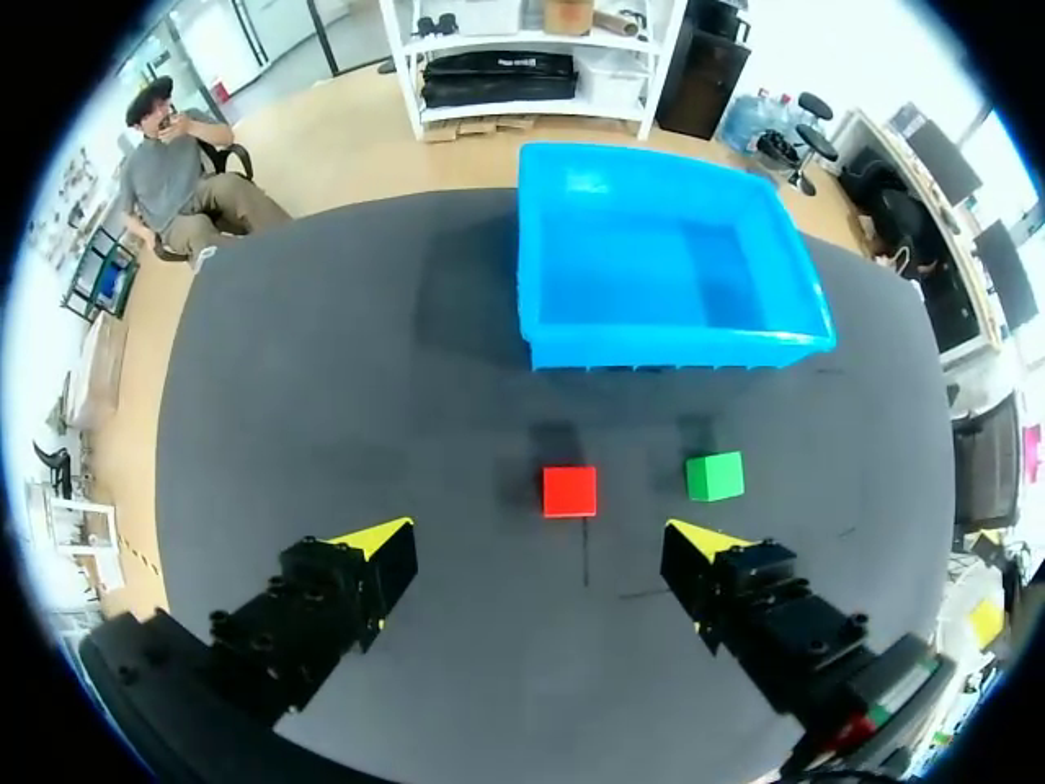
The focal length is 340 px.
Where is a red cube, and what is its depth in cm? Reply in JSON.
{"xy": [567, 485], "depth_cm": 19.4}
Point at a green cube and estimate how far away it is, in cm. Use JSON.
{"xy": [715, 474], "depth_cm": 19.6}
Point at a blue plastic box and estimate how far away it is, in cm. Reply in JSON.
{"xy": [662, 260], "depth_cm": 26.0}
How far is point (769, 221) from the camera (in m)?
0.22
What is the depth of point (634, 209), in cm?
26.5
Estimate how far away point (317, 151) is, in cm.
129.1
